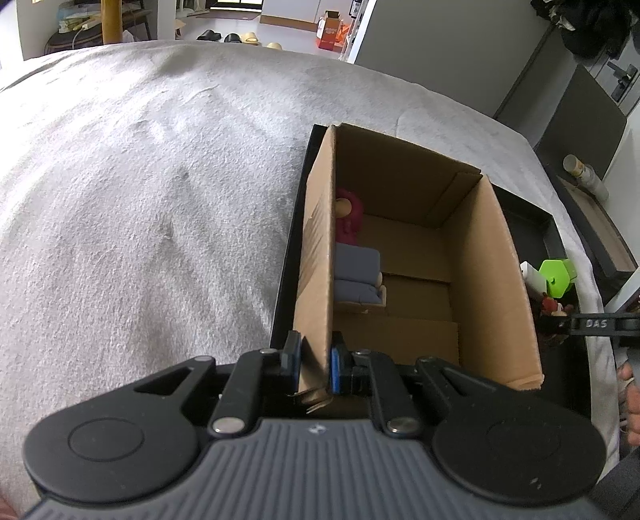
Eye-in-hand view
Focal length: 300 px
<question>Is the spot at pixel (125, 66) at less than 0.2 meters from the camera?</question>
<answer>nope</answer>
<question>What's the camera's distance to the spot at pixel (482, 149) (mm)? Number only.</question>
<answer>498</answer>
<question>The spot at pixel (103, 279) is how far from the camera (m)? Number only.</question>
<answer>0.211</answer>
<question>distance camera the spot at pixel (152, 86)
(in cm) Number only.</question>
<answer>39.0</answer>
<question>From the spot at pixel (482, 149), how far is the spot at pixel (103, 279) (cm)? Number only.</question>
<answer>63.9</answer>
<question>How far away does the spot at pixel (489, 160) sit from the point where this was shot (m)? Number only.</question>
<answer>0.483</answer>
